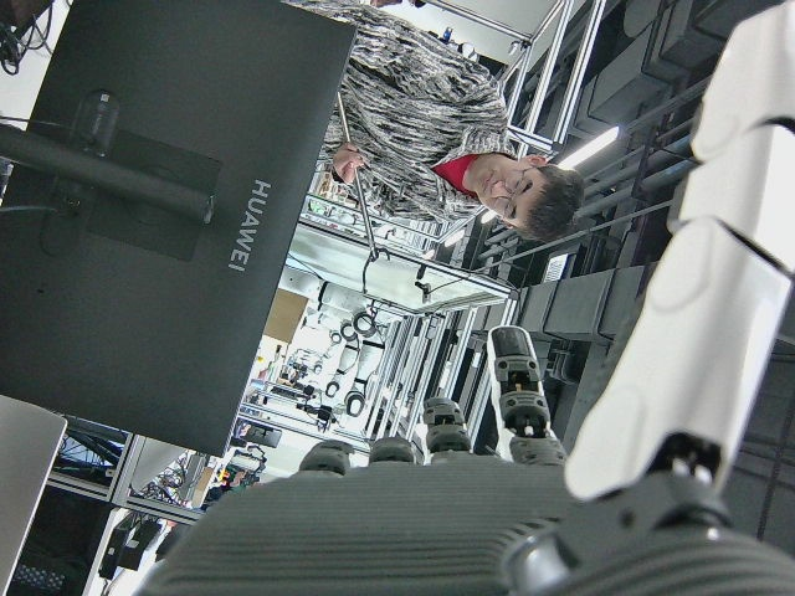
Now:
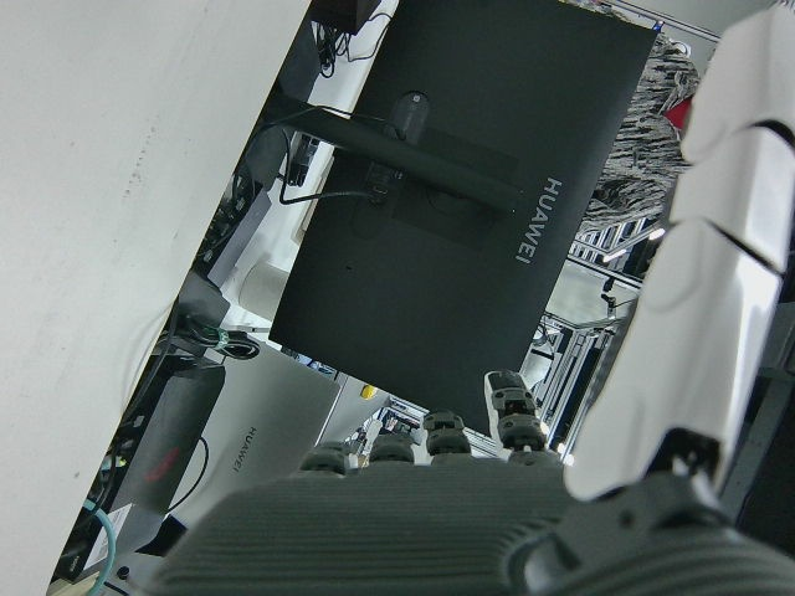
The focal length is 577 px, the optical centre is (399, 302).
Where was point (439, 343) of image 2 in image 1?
[154, 364]
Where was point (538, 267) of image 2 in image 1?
[254, 274]
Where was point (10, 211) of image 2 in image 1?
out of view
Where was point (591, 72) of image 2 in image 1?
[292, 68]
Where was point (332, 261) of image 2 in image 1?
[21, 285]
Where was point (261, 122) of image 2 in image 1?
out of view
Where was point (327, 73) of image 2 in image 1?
[12, 70]
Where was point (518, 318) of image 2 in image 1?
[239, 329]
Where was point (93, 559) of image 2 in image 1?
out of view
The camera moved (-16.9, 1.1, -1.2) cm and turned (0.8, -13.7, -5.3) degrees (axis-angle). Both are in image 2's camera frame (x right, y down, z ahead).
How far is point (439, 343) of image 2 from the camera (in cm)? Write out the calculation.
Same point in image 1: (154, 364)
Lens distortion: small
Without the rotation = (154, 364) rotated by (-0.8, 13.7, 5.3) degrees = (299, 352)
Shift in x = 299 − 439 = -140 px
Pixels from centre = 299 − 399 = -100 px
Depth = (focal length × move right − pixels from centre × move ahead) ÷ shift = (577 × (-16.9) − (-100) × (-1.2)) ÷ (-140) = (-9751.3 − 120) ÷ (-140) = -9871.3 ÷ (-140) = 70.5 cm
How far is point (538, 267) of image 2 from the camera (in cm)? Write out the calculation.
Same point in image 1: (254, 274)
Lens distortion: small
Without the rotation = (254, 274) rotated by (-0.8, 13.7, 5.3) degrees = (397, 276)
Shift in x = 397 − 538 = -141 px
Pixels from centre = 397 − 399 = -2 px
Depth = (focal length × move right − pixels from centre × move ahead) ÷ shift = (577 × (-16.9) − (-2) × (-1.2)) ÷ (-141) = (-9751.3 − 2.4) ÷ (-141) = -9753.7 ÷ (-141) = 69.2 cm
